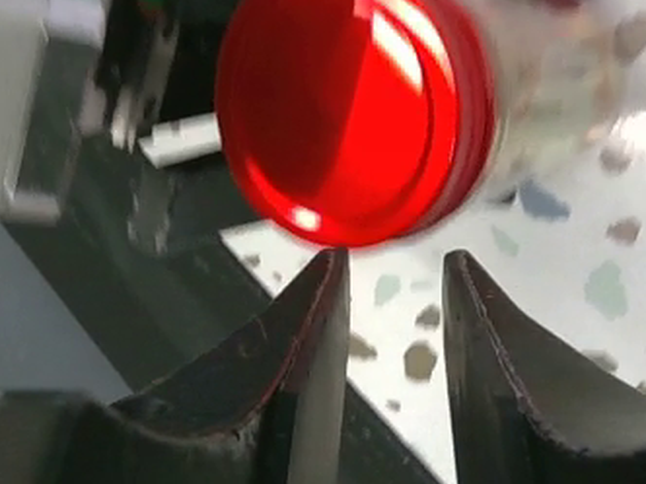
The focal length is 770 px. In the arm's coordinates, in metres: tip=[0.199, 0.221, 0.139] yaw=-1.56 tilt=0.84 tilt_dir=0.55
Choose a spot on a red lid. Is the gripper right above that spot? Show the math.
Red lid: at (353, 74)
Spot straight below the gripper: (589, 164)
Offset right in the picture ~ -0.014 m
Offset up in the picture ~ 0.036 m
Picture right, in the arm's axes = (cos(yaw), sin(yaw)) = (cos(-1.56), sin(-1.56)) = (0.011, -1.000)
Picture up, in the arm's axes = (-sin(yaw), cos(yaw)) = (1.000, 0.011)
Move = offset right * picture right + offset up * picture up = -0.014 * (0.011, -1.000) + 0.036 * (1.000, 0.011) = (0.036, 0.014) m
Goal = tip + move = (0.199, 0.221) + (0.036, 0.014) = (0.235, 0.235) m
Length of the move = sqrt(0.036**2 + 0.014**2) = 0.039 m
Lined up (within 0.02 m)? 0.039 >= 0.02, so no
